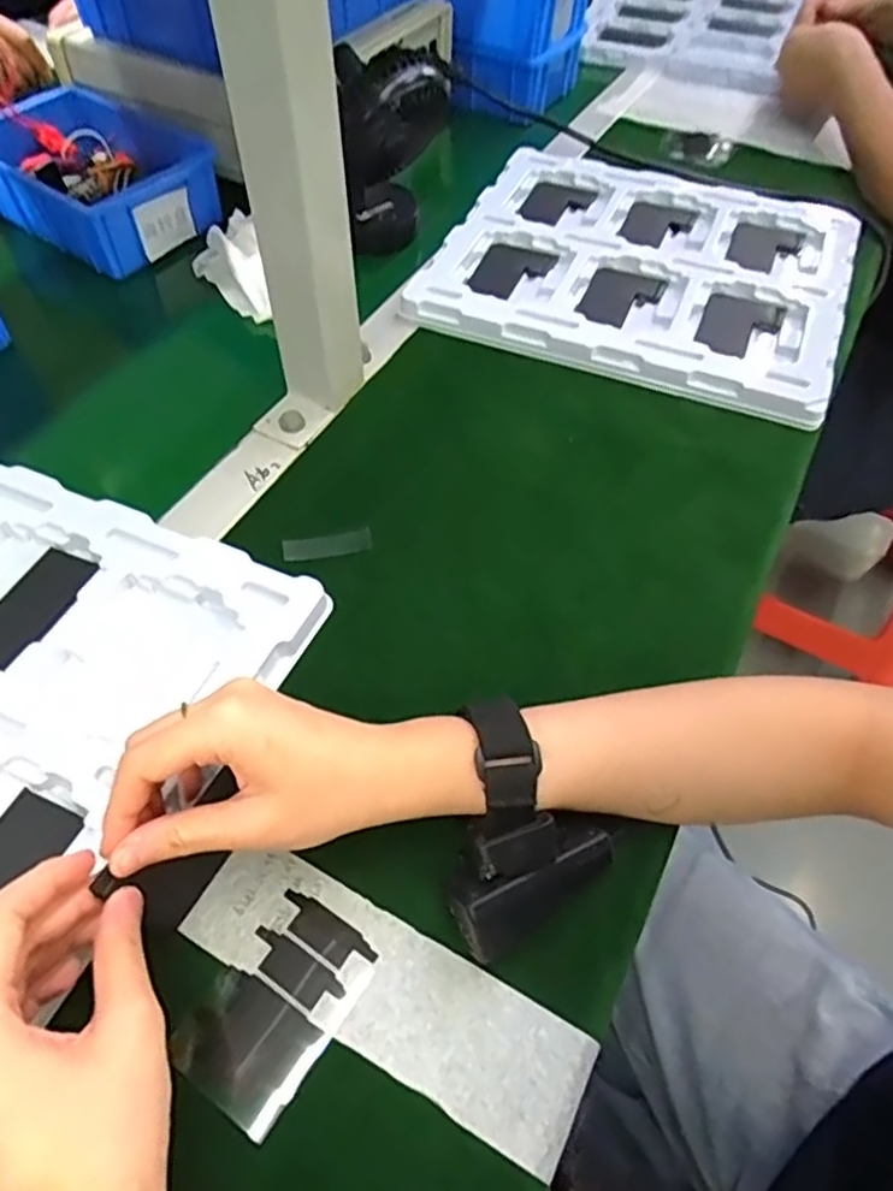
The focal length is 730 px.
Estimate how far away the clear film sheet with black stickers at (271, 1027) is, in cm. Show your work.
Edges: (347, 923), (211, 1105)
Physical size ~ 9.2 cm
Size in the image = sqrt((347 - 211)**2 + (1105 - 923)**2) = 227 px
Distance = focal length * physical size / size in the image = 730 * 9.2 / 227 = 29.6 cm
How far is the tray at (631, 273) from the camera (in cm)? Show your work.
Edges: (407, 281), (832, 389)
Physical size ~ 35.3 cm
Size in the image = sqrt((832 - 407)**2 + (389 - 281)**2) = 439 px
Distance = focal length * physical size / size in the image = 730 * 35.3 / 439 = 58.7 cm
